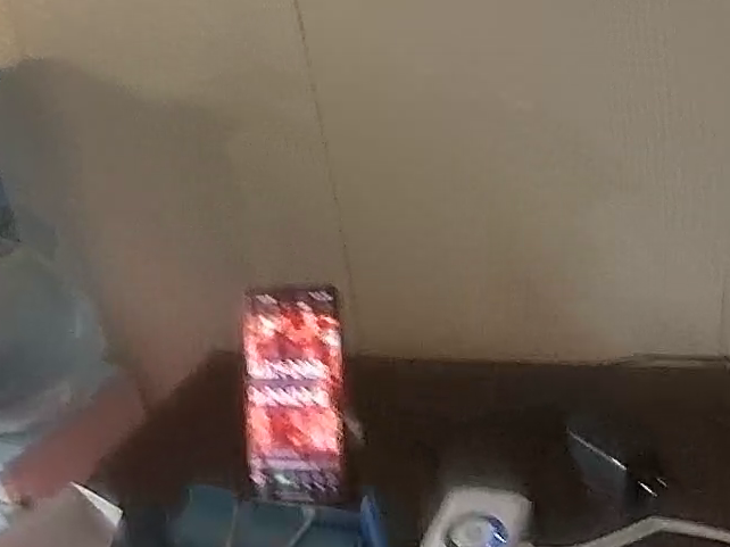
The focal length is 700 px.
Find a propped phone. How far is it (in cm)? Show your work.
Pixel: (291, 328)
Edges: (245, 396), (343, 394)
Apparent span = sqrt((343 - 245)^2 + (396 - 394)^2) = 98 px
Real span: about 7.5 cm
Depth = focal length * real span / apparent span = 700 * 7.5 / 98 = 53.6 cm
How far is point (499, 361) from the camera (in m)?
0.70
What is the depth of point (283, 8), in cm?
64.4
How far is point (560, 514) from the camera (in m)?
0.45
